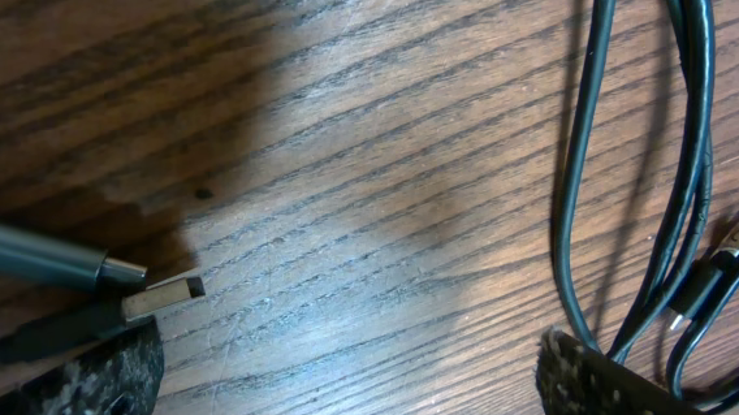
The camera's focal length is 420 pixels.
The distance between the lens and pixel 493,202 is 11.3 cm.
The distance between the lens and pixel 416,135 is 9.7 cm.
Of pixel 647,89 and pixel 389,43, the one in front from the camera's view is pixel 389,43.
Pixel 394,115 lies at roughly 9.3 cm from the camera.
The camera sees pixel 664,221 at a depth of 14.2 cm.
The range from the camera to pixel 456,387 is 14.0 cm.
